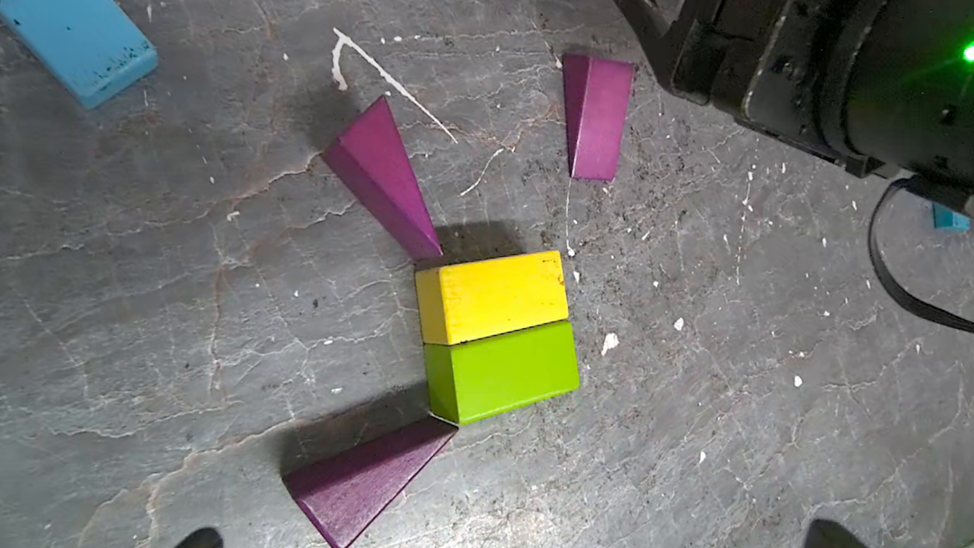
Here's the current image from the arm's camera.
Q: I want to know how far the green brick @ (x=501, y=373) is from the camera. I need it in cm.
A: I'd say 23.7 centimetres.
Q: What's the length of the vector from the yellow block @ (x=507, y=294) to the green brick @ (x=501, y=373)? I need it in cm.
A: Roughly 3.1 centimetres in a straight line.
